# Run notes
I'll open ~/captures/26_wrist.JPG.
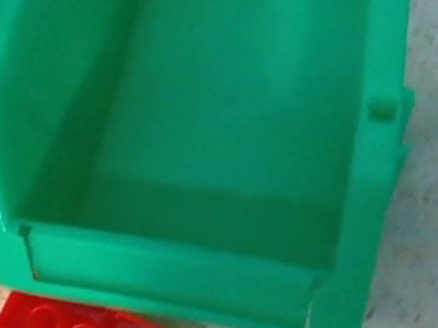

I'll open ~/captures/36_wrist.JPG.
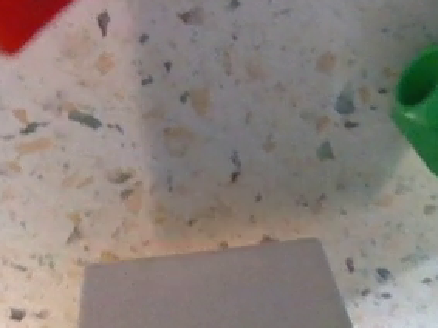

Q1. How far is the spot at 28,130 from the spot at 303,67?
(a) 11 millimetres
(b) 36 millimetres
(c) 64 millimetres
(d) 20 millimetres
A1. b

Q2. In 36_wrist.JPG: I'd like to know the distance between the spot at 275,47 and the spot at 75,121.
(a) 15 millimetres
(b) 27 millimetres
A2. b

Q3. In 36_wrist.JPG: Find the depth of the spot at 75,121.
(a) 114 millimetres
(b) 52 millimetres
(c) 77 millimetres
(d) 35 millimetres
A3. c

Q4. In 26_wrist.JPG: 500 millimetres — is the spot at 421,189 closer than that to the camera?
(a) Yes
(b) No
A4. a

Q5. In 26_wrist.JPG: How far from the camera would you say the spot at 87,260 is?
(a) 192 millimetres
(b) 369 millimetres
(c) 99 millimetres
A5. a

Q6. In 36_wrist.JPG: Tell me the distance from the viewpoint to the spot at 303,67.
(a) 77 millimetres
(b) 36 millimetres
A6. a

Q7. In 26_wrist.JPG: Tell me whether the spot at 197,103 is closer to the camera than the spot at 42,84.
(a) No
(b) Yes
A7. a

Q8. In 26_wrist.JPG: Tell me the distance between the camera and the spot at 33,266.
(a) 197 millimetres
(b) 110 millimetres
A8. a

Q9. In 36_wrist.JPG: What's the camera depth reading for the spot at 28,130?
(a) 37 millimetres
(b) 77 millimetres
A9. b

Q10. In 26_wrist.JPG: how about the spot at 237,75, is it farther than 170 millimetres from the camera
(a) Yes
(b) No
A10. a

